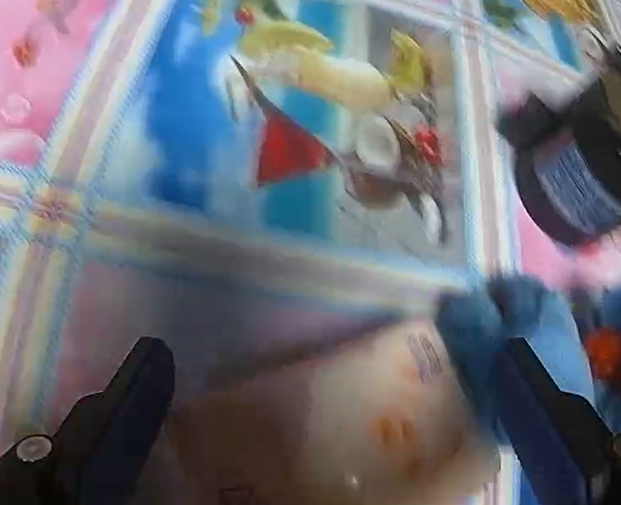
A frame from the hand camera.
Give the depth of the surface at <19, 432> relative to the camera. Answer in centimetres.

11.4cm.

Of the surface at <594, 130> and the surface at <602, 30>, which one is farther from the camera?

The surface at <602, 30> is farther.

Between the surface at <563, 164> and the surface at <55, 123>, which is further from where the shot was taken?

The farther one is the surface at <563, 164>.

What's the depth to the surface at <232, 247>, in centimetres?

Close to 15.3cm.

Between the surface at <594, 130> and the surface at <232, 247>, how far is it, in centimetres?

About 13.2cm.

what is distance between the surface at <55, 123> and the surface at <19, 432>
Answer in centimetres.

Roughly 9.6cm.

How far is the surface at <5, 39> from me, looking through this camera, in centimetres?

14.9cm.

